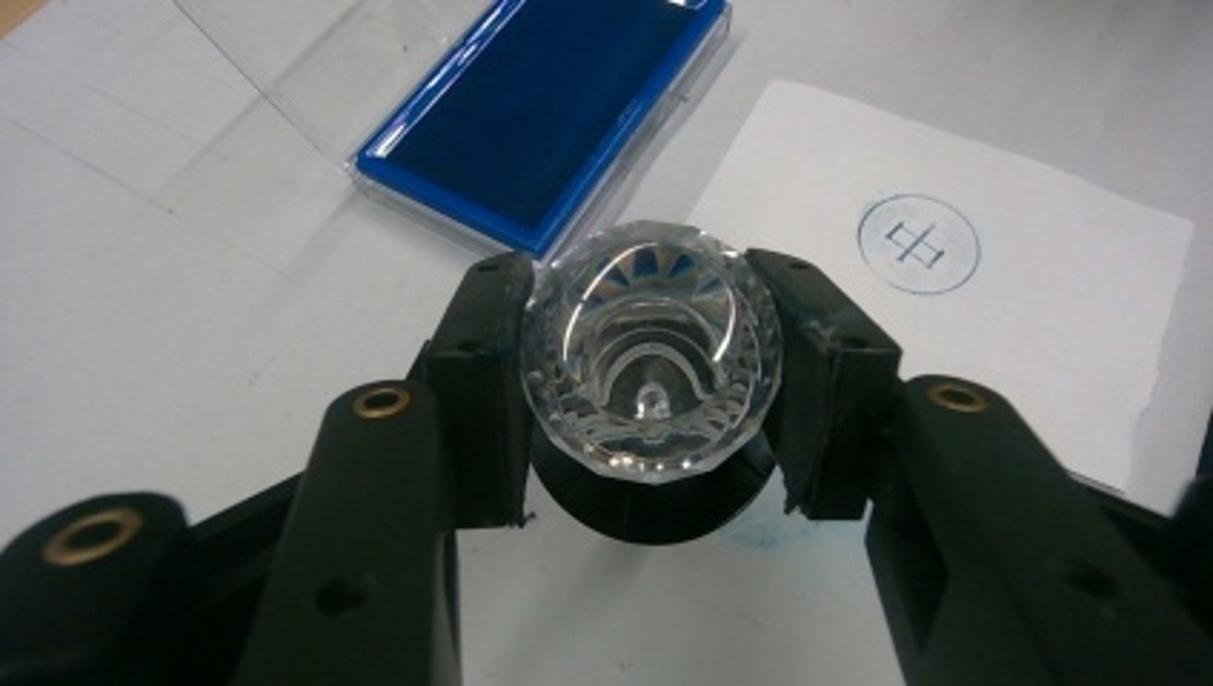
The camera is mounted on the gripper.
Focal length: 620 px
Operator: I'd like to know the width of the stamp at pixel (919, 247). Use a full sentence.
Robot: The estimated width of the stamp at pixel (919, 247) is 0.040 m.
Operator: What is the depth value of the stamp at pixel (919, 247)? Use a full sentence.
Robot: Looking through the camera, the stamp at pixel (919, 247) is about 0.209 m away.
